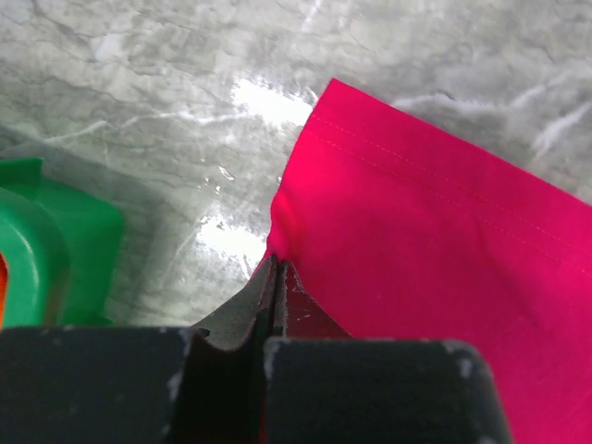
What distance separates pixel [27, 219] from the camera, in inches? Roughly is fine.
4 in or so.

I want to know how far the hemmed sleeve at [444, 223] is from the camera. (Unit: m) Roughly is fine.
Close to 0.14 m.

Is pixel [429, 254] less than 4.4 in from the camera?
no

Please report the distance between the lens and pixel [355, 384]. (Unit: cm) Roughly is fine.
3 cm.

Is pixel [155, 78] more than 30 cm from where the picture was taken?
no

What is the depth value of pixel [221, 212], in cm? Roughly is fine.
The depth is 15 cm.

